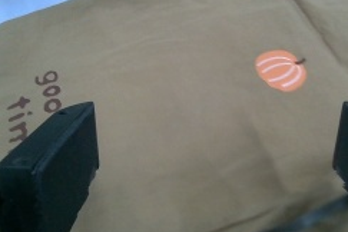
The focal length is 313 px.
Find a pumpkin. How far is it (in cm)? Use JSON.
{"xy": [279, 70], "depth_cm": 16.7}
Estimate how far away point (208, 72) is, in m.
0.171
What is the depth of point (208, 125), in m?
0.155
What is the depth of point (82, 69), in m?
0.176
